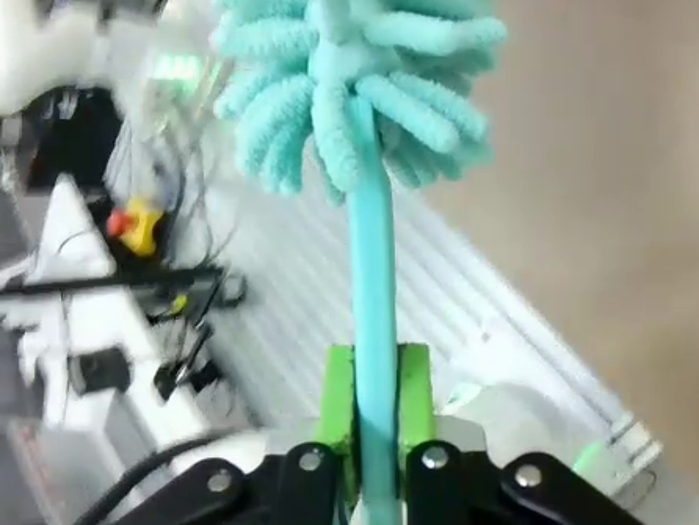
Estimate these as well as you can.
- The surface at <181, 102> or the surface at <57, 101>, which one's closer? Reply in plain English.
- The surface at <181, 102> sits closer.
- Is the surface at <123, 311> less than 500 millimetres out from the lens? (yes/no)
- No
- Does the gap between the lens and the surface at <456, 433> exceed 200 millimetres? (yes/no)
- No
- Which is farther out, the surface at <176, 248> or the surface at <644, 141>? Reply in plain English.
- The surface at <176, 248> is more distant.
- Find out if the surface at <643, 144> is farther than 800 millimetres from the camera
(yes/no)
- No
